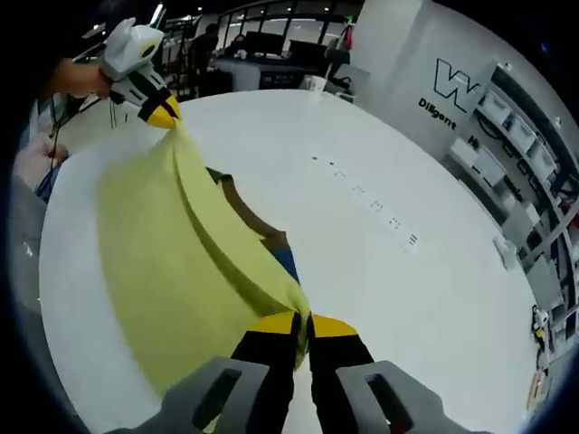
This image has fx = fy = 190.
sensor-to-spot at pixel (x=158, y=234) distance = 17 cm
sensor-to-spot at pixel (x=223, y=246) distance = 17 cm
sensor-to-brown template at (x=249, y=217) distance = 22 cm
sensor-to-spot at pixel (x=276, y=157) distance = 32 cm
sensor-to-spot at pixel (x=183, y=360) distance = 11 cm
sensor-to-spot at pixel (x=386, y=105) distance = 186 cm
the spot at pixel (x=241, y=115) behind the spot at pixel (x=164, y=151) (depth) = 19 cm
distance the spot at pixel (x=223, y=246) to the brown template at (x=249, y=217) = 6 cm
